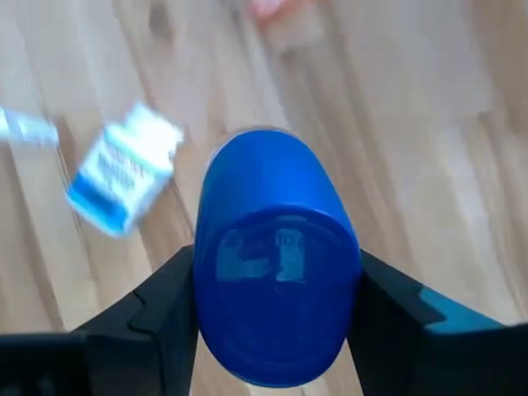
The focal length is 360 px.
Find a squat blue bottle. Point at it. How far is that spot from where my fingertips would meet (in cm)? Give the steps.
Where the fingertips would meet: at (270, 260), depth ~ 10.9 cm
Squat blue bottle: at (276, 256), depth ~ 8.0 cm
Forward = object depth - fingertip depth = 8.0 - 10.9 = -2.9 cm
Right of the fingertips ~ -0.1 cm
Down from the fingertips ~ -0.6 cm
Straight-line distance = sqrt(forward**2 + right**2 + down**2) = sqrt((-2.9)**2 + (-0.1)**2 + (-0.6)**2) = 3.0 cm
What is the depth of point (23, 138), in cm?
25.4
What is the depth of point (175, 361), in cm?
7.3
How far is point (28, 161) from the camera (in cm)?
29.1
